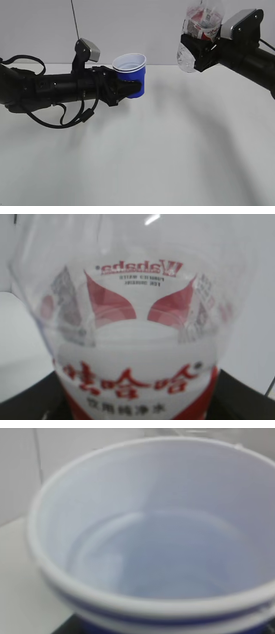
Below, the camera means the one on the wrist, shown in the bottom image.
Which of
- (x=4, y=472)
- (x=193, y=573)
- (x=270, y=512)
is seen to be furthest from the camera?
(x=4, y=472)

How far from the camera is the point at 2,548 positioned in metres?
0.368

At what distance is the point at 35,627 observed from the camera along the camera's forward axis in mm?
276

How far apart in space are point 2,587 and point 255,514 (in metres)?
0.273

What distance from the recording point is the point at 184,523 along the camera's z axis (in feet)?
0.405

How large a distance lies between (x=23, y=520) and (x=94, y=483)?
34.1 centimetres

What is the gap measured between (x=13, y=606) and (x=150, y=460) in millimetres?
234

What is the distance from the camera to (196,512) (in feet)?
0.397

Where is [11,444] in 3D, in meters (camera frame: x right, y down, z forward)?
(-0.144, -0.100, 0.383)

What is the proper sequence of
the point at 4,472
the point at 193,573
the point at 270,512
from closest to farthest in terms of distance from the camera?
the point at 270,512 → the point at 193,573 → the point at 4,472

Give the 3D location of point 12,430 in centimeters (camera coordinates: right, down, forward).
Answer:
(-14.2, -11.4, 37.9)

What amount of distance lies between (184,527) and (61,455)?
1.233ft

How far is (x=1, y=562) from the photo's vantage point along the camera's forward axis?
0.348 metres

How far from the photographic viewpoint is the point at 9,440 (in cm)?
38.0

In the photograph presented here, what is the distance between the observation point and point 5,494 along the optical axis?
1.300ft

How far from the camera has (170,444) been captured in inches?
4.38

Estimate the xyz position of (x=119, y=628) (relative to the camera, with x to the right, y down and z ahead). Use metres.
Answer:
(-0.004, 0.021, 0.069)

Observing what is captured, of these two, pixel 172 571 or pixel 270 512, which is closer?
pixel 270 512

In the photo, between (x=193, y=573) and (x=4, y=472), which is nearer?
(x=193, y=573)

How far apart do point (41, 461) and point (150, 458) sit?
0.352m

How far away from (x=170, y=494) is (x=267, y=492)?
0.114 feet

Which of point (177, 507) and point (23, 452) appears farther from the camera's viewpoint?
point (23, 452)

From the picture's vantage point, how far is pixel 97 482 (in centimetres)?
10.6
